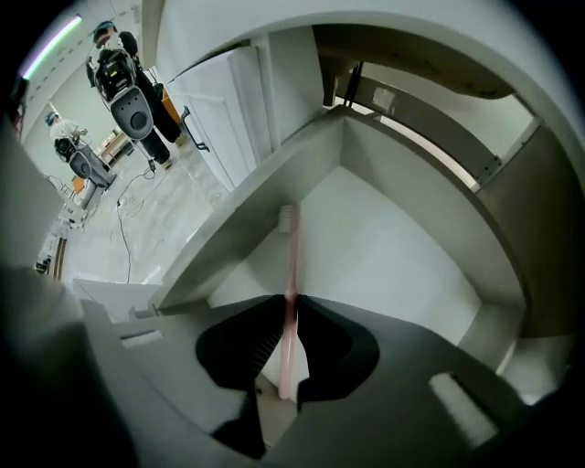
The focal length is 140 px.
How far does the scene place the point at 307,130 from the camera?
0.304 feet

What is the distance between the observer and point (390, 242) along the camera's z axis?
4.25 inches

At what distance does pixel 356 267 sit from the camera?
10.8 centimetres

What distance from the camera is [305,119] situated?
9.7cm

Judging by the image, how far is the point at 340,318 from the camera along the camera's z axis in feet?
0.228

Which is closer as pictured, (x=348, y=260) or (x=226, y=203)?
(x=226, y=203)

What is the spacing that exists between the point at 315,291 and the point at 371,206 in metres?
0.092

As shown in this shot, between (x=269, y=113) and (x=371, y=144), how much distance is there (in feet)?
0.269

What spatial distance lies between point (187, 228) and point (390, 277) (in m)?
0.928

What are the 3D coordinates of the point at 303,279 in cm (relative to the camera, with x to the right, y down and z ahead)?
(0.8, 4.2, 11.3)

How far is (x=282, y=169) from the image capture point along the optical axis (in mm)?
90

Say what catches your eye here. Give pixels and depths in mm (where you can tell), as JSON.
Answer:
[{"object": "open white drawer", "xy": [394, 247], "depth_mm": 106}, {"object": "pink toothbrush", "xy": [292, 276]}]

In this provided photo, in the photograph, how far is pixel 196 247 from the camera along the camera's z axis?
80 millimetres

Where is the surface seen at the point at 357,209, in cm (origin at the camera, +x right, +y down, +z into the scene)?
(5.9, -1.8, 12.1)

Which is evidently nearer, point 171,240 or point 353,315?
point 353,315

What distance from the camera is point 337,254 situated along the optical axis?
0.373 ft

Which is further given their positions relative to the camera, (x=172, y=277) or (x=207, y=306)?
(x=207, y=306)

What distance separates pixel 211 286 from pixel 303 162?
0.135m
